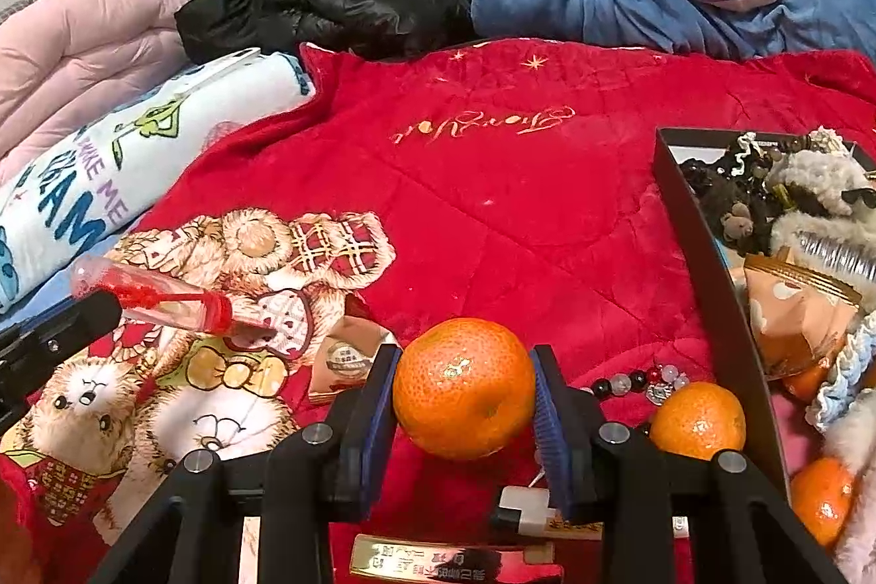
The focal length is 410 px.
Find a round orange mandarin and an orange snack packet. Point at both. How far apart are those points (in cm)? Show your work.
Round orange mandarin: at (463, 389), depth ≈ 9.5 cm
Orange snack packet: at (790, 312), depth ≈ 11.1 cm
Difference across the image ≈ 11.8 cm
Depth difference = 11.1 - 9.5 = 1.6 cm
Total distance = sqrt(difference across the image^2 + depth difference^2) = sqrt(11.8^2 + 1.6^2) = 11.9 cm
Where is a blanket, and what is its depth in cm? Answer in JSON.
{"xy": [532, 171], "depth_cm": 31.8}
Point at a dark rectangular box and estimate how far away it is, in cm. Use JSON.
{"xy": [697, 226], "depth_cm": 19.8}
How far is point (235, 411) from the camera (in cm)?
18.1
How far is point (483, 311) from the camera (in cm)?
21.6
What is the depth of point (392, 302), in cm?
22.9
